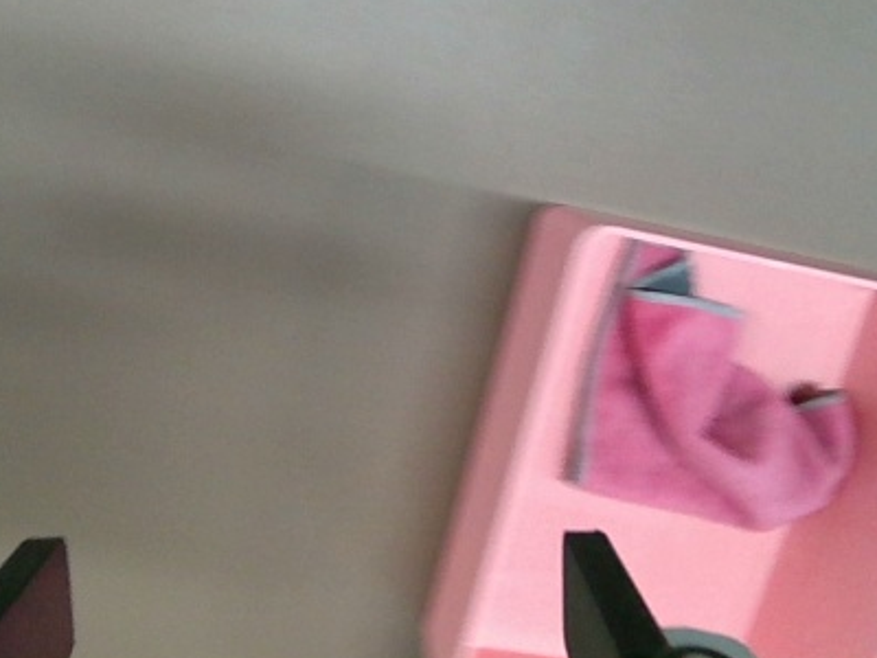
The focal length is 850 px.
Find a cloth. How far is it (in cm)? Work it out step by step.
Location: (685, 430)
Edges: (593, 360), (854, 425)
Apparent size = √((854 - 593)² + (425 - 360)²) = 269 px
True size ≈ 17.1 cm
Distance = focal length × true size / apparent size = 850 × 17.1 / 269 = 54.0 cm
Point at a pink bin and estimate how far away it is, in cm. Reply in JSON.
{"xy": [816, 591], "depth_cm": 53.5}
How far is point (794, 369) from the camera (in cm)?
54.1
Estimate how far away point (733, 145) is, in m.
0.510
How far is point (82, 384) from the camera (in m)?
0.505
